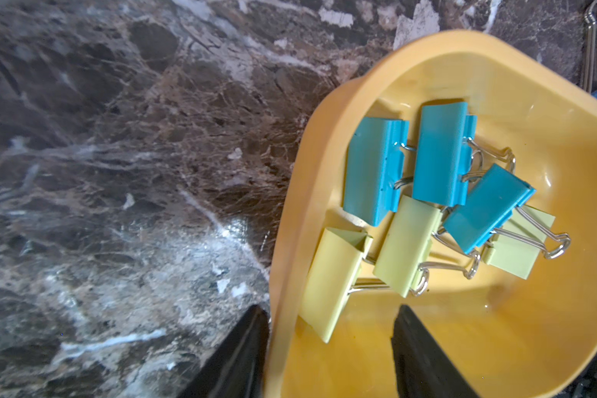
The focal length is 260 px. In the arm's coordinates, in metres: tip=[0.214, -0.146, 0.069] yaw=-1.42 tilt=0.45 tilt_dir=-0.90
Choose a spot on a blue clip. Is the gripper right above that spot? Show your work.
Blue clip: pixel (372, 193)
Where the gripper would land: (291, 241)
Gap right in the picture ≈ 0.036 m
Gap up in the picture ≈ 0.031 m
Picture right, in the arm's axes = (cos(yaw), sin(yaw)) = (cos(-1.42), sin(-1.42)) = (0.150, -0.989)
Picture up, in the arm's axes = (-sin(yaw), cos(yaw)) = (0.989, 0.150)
Move = gap right * picture right + gap up * picture up = 0.036 * (0.150, -0.989) + 0.031 * (0.989, 0.150) = (0.036, -0.031) m
Goal = tip + move = (0.214, -0.146) + (0.036, -0.031) = (0.250, -0.177) m
Distance to move = sqrt(0.036^2 + (-0.031)^2) = 0.048 m
Lined up (within 0.02 m)? 0.048 >= 0.02, so no
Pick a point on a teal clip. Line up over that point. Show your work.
Teal clip: pixel (446, 122)
Where the gripper would land: (291, 241)
Gap right in the picture ≈ 0.076 m
Gap up in the picture ≈ 0.062 m
Picture right, in the arm's axes = (cos(yaw), sin(yaw)) = (cos(-1.42), sin(-1.42)) = (0.150, -0.989)
Picture up, in the arm's axes = (-sin(yaw), cos(yaw)) = (0.989, 0.150)
Move = gap right * picture right + gap up * picture up = 0.076 * (0.150, -0.989) + 0.062 * (0.989, 0.150) = (0.073, -0.066) m
Goal = tip + move = (0.214, -0.146) + (0.073, -0.066) = (0.287, -0.212) m
Distance to move = sqrt(0.073^2 + (-0.066)^2) = 0.098 m
Lined up to begin with (within 0.02 m)? 0.098 >= 0.02, so no
